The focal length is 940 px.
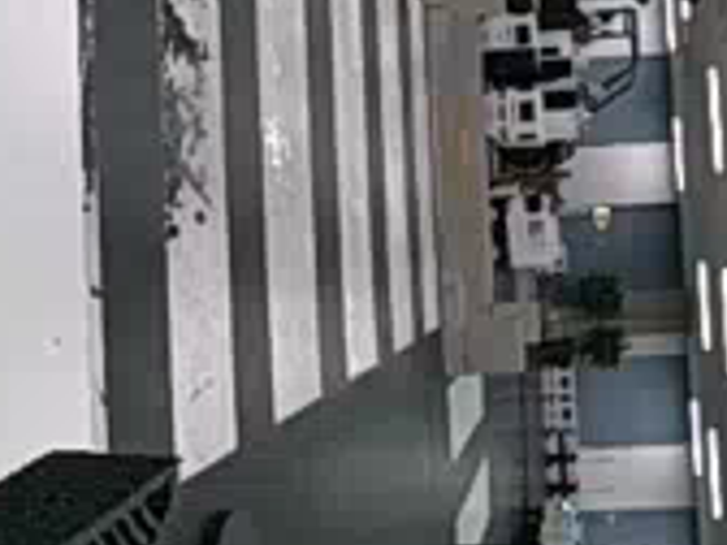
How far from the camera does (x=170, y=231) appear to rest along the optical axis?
98.88 inches

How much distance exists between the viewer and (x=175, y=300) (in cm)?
254.0

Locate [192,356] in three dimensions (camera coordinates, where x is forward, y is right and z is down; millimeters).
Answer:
(2628, -434, 217)

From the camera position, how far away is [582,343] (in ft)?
43.836

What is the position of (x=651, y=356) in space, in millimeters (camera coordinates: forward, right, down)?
(13056, 4110, 1213)

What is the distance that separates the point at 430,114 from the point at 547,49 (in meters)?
3.665

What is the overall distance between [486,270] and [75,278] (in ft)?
22.265

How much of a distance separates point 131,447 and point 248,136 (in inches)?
45.67

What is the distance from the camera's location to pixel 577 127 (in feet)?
32.592

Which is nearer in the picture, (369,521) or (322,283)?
(322,283)

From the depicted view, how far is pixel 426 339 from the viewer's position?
5982mm

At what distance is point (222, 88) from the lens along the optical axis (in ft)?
9.446

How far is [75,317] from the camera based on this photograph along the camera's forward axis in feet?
2.014

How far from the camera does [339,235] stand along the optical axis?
4.085 m

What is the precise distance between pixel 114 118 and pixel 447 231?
478.2 centimetres

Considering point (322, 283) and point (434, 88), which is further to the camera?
point (434, 88)

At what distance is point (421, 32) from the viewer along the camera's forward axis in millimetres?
6326

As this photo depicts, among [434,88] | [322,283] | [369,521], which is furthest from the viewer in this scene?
[434,88]

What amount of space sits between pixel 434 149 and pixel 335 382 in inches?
115.02

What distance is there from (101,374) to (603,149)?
11665 mm

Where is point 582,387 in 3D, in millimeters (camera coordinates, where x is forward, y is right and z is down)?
(13411, 3176, 1655)

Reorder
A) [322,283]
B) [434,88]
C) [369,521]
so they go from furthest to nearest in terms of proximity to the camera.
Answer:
[434,88] → [369,521] → [322,283]
